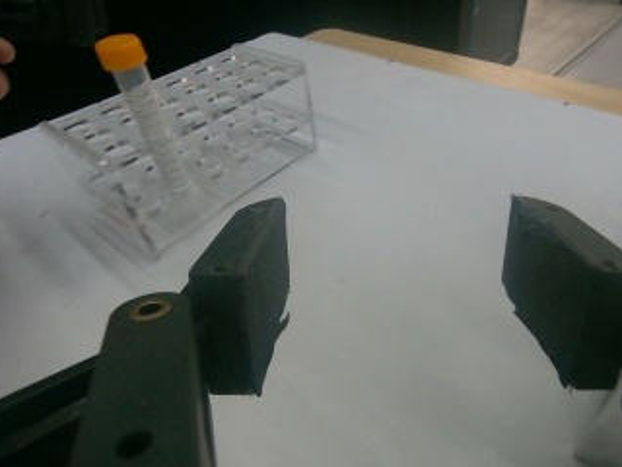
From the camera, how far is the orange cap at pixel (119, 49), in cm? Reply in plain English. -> It's about 20.7 centimeters away.
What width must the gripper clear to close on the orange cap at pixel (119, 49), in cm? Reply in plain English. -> Maybe 2.1 centimeters.
